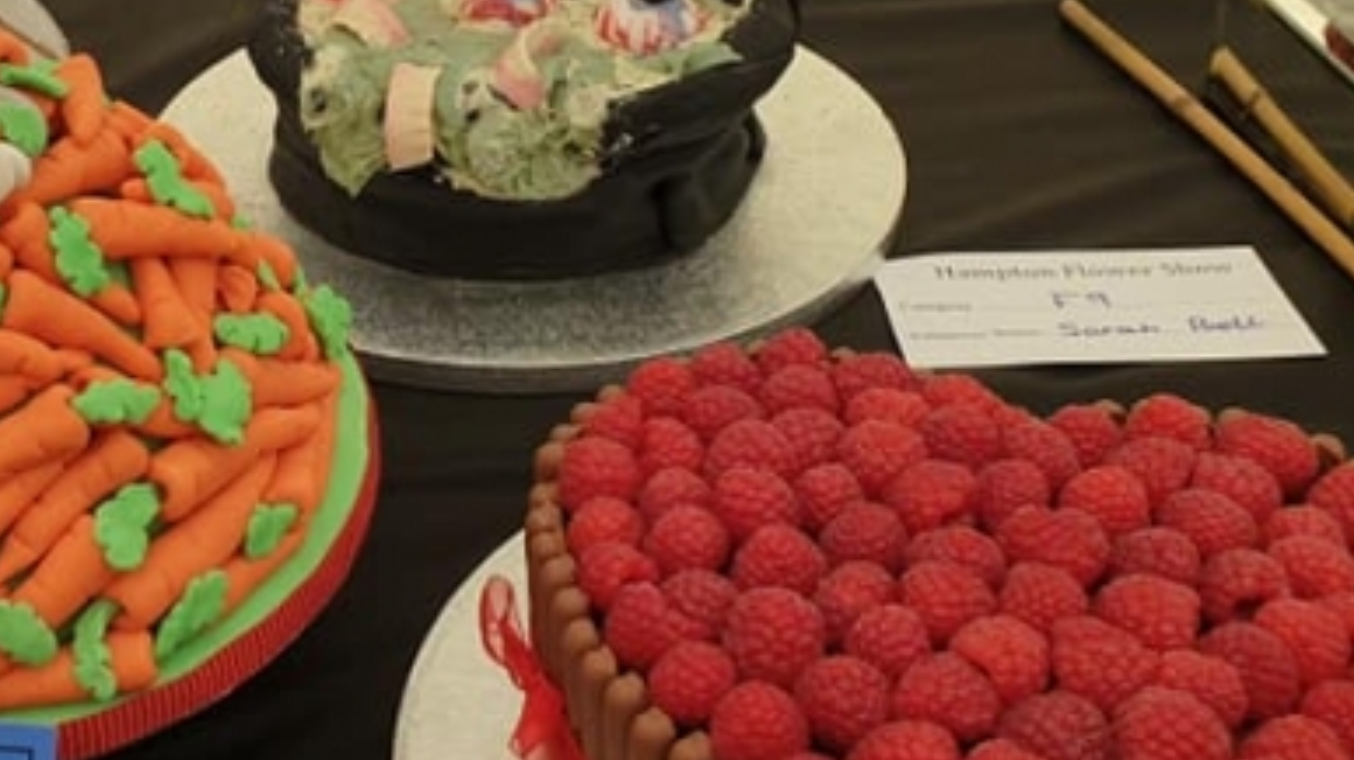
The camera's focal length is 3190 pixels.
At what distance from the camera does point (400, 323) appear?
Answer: 1.169 metres
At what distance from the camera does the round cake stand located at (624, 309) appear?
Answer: 1.167 metres
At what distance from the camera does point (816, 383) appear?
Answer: 0.933 metres
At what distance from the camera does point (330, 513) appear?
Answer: 0.967 metres
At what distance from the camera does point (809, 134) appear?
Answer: 1.285 metres
